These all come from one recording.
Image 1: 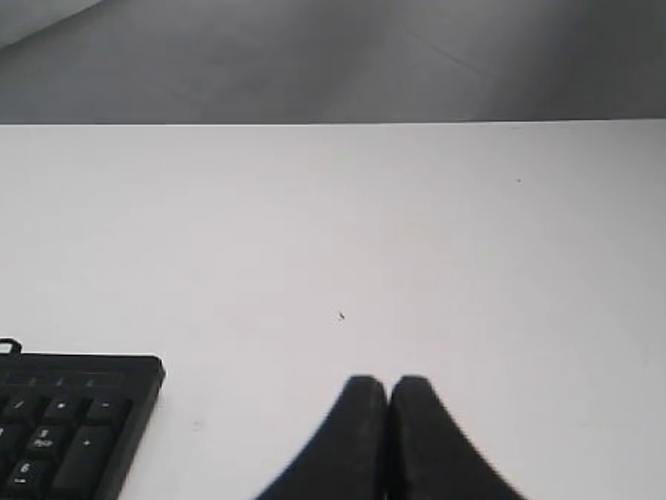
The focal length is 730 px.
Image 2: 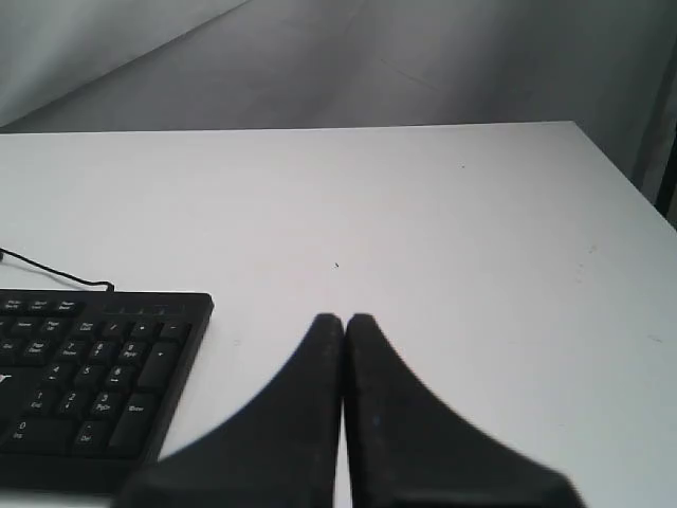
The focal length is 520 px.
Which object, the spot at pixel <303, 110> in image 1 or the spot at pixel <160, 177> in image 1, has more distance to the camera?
The spot at pixel <303, 110> in image 1 lies farther out.

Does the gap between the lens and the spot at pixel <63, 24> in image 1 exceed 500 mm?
yes

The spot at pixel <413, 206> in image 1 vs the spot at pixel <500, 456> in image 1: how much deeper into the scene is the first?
by 207 mm

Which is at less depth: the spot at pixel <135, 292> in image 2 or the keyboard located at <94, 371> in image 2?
I'd say the keyboard located at <94, 371> in image 2.

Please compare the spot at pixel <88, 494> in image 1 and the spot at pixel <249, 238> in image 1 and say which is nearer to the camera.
The spot at pixel <88, 494> in image 1 is in front.

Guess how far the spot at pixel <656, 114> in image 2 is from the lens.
876 mm, roughly.

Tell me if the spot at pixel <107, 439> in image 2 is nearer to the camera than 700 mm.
yes

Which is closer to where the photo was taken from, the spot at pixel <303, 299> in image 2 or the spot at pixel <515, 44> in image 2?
The spot at pixel <303, 299> in image 2.

